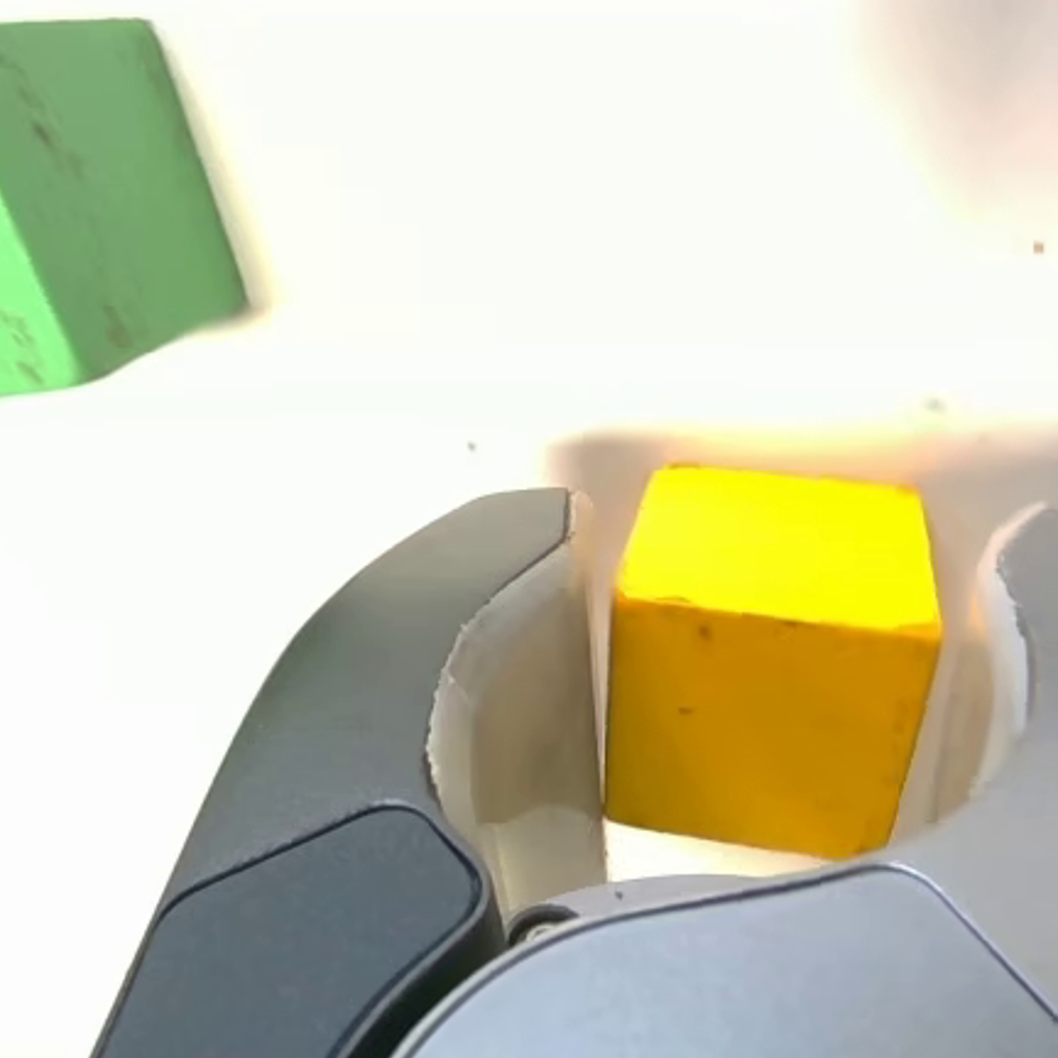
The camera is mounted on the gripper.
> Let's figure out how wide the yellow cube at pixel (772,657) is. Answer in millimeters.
37 mm
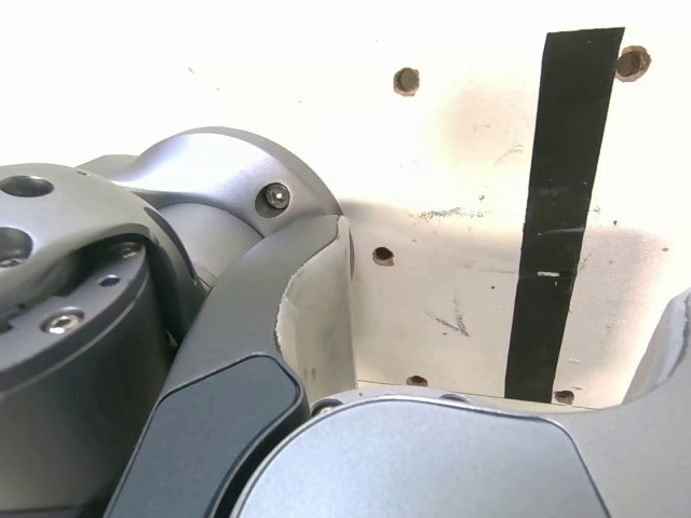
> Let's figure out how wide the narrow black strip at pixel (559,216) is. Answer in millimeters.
20 mm
